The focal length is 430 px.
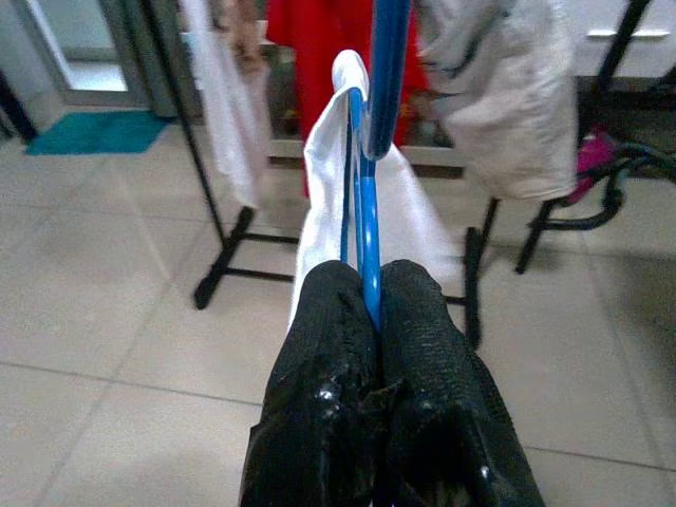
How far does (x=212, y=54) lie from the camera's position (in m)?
0.70

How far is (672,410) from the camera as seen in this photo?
0.79 meters

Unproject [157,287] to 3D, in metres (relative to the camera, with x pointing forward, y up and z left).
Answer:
(1.053, -0.100, 0.451)

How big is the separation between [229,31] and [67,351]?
2.595 feet

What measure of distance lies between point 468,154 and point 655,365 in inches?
23.40

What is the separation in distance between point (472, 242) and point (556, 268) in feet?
0.67

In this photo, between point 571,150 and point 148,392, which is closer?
point 571,150

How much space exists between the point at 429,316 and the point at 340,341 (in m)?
0.02

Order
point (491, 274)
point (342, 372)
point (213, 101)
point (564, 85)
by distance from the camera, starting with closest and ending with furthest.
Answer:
1. point (342, 372)
2. point (564, 85)
3. point (213, 101)
4. point (491, 274)

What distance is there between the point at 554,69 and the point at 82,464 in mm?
1029

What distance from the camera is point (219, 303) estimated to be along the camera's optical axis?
3.299 feet

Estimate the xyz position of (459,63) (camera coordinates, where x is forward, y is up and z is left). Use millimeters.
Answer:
(616, 268, -176)

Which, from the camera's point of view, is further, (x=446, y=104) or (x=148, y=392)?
(x=148, y=392)

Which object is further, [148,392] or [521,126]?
[148,392]

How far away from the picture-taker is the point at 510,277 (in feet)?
3.31

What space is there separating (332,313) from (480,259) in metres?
0.92

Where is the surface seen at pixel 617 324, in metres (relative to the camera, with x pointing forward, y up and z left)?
(0.907, -0.166, -0.599)

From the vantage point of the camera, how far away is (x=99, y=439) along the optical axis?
0.83 m

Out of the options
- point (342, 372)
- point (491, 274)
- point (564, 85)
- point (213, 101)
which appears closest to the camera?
point (342, 372)

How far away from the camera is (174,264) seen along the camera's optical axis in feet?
3.62

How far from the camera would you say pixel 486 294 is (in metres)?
0.98

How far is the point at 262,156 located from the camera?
84.5 centimetres

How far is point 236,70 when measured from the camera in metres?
0.69
